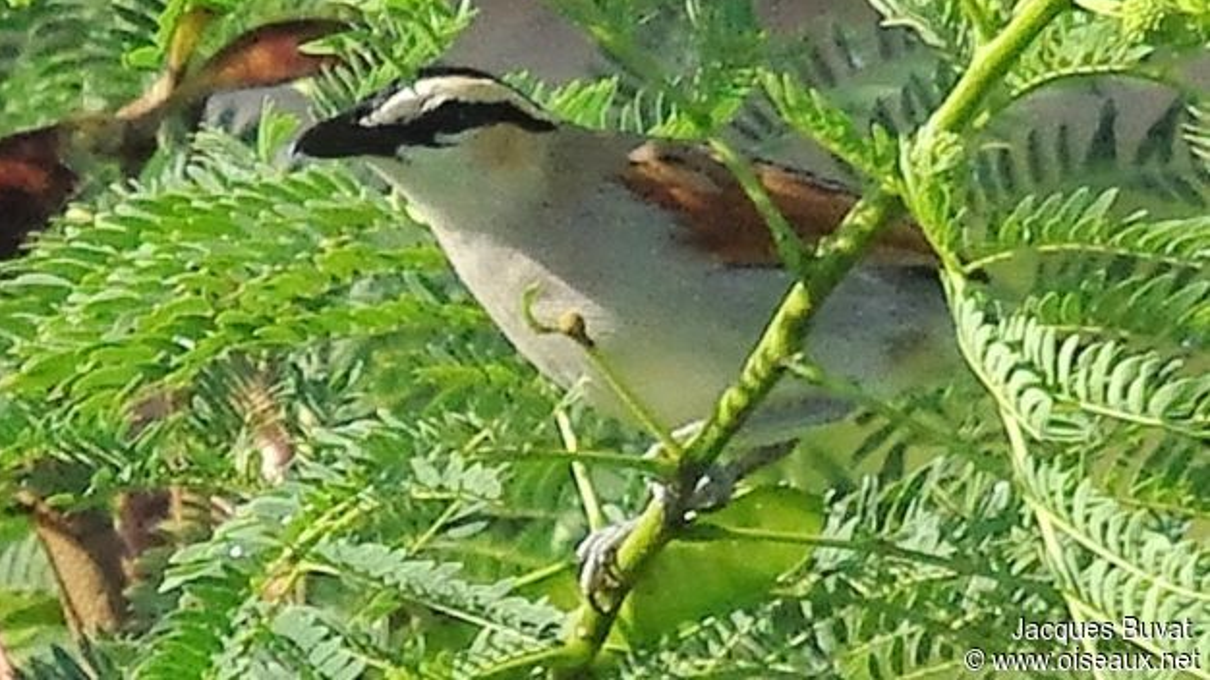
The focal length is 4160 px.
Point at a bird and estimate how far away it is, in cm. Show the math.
Location: (636, 255)
Endpoints: (317, 122), (938, 377)
Size in the image = sqrt((938 - 317)^2 + (377 - 122)^2) = 671 px
True size ≈ 12.3 cm
Depth = focal length * true size / size in the image = 4160 * 12.3 / 671 = 76.3 cm
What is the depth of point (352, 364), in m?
0.637
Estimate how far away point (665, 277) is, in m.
0.792
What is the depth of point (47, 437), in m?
0.545
